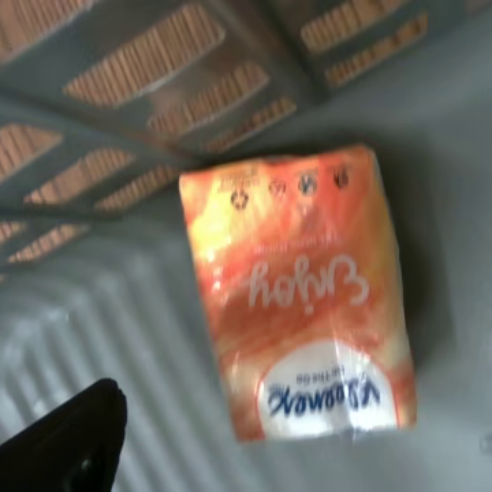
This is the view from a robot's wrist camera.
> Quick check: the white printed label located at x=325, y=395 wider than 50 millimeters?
nope
